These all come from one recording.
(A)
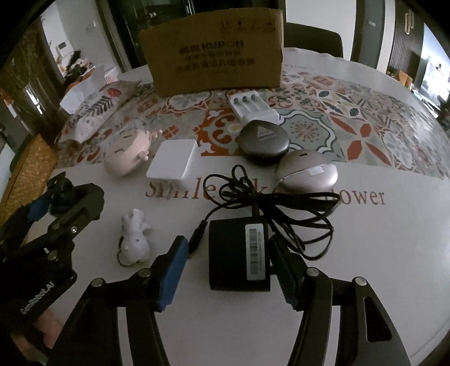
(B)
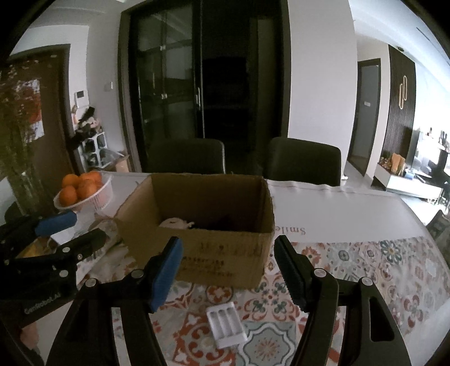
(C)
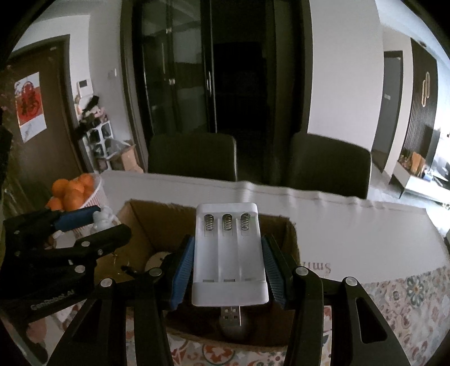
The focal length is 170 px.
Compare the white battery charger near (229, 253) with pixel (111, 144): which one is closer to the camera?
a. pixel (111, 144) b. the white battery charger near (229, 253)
b.
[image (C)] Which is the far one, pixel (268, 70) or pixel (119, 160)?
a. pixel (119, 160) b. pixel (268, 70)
a.
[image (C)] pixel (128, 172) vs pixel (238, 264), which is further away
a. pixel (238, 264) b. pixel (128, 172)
b.
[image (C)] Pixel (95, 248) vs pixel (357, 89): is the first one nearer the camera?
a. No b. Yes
b.
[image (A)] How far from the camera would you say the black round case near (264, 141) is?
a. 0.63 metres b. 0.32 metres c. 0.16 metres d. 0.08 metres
c.
